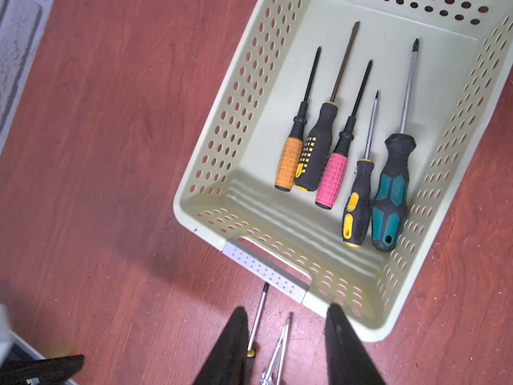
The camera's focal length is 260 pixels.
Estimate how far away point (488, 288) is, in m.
0.246
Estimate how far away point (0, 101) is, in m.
0.479
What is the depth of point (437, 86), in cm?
27.2
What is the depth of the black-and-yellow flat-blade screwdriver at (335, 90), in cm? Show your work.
Real size ≈ 19.1 cm
Opposite edges: (303, 190), (358, 21)
Size in the image = sqrt((358 - 303)^2 + (190 - 21)^2) = 178 px
Depth = focal length * real size / size in the image = 260 * 19.1 / 178 = 27.9 cm
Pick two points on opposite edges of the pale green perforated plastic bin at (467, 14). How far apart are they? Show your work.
Real size ≈ 21.2 cm
Opposite edges: (236, 52), (471, 158)
Size in the image = sqrt((471 - 236)^2 + (158 - 52)^2) = 258 px
